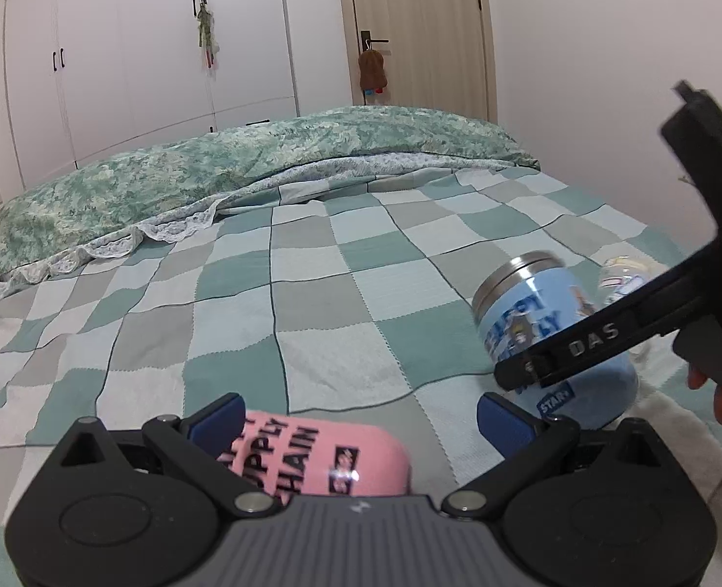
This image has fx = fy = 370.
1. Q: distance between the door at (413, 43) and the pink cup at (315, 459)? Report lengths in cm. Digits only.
215.5
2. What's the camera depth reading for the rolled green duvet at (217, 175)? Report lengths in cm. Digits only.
71.4
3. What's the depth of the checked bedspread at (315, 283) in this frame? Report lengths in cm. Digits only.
43.2
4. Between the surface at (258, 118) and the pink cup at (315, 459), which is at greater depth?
surface at (258, 118)
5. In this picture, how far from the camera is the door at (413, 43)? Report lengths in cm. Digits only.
168.7
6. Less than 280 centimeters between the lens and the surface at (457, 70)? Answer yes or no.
yes
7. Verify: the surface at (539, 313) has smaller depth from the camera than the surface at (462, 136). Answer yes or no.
yes
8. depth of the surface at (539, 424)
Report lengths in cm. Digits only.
9.7
